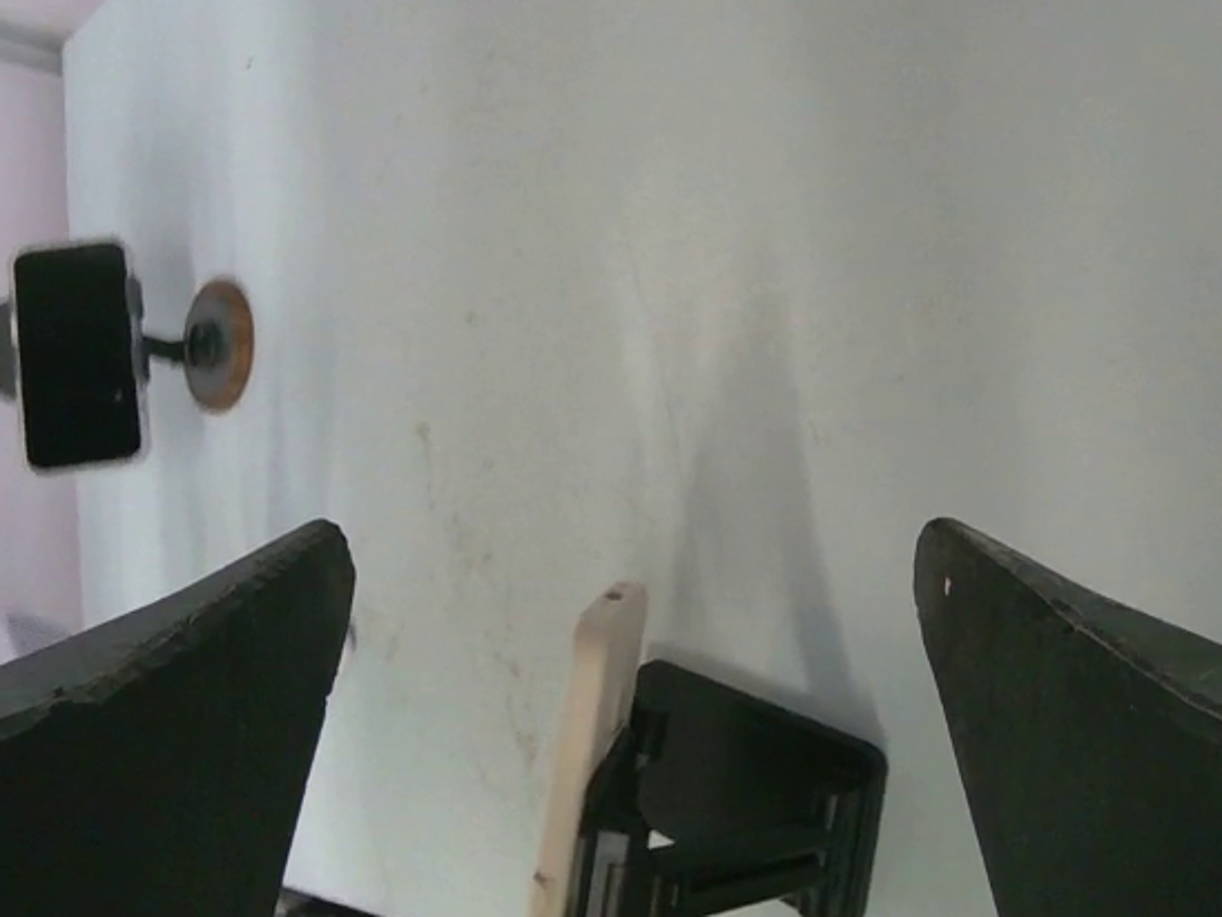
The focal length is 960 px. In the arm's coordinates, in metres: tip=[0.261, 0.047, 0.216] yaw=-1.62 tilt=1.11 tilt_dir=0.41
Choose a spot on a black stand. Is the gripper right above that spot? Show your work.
Black stand: pixel (725, 775)
Going straight down, the gripper lands at: (1071, 498)
Offset right in the image ~ -0.126 m
Offset up in the image ~ -0.108 m
Image right, in the arm's axes = (cos(yaw), sin(yaw)) = (cos(-1.62), sin(-1.62)) = (-0.049, -0.999)
Image up, in the arm's axes = (-sin(yaw), cos(yaw)) = (0.999, -0.049)
Move = offset right * image right + offset up * image up = -0.126 * (-0.049, -0.999) + (-0.108) * (0.999, -0.049) = (-0.102, 0.131) m
Target = tip + move = (0.261, 0.047) + (-0.102, 0.131) = (0.159, 0.178) m
Distance to move = sqrt((-0.102)**2 + 0.131**2) = 0.166 m
Lined up (within 0.02 m)? 0.166 >= 0.02, so no
